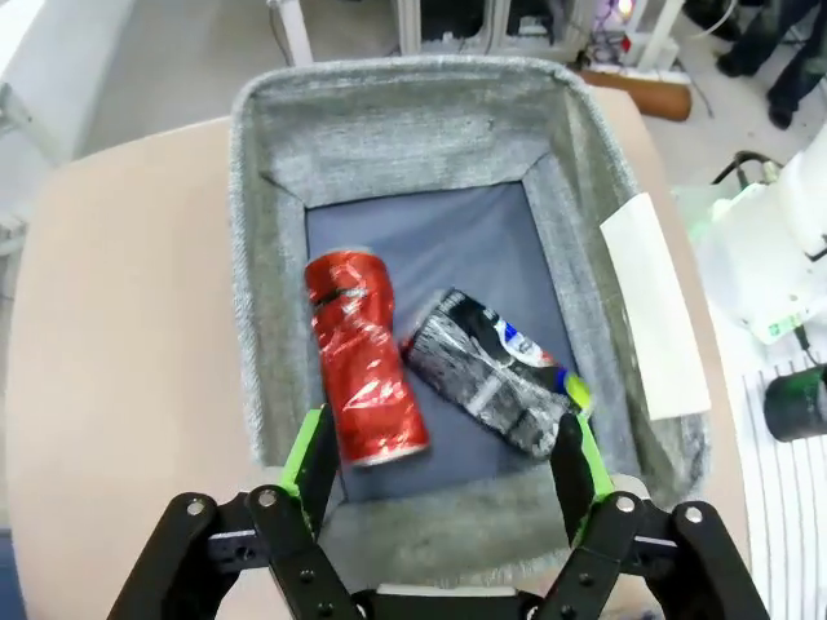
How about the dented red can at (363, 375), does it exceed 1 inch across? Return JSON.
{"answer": true}
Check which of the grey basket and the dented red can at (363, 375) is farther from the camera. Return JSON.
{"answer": "grey basket"}
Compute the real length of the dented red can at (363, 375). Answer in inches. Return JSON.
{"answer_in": 4.8}
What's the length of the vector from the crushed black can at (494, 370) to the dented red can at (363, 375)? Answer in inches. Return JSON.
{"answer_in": 2.8}
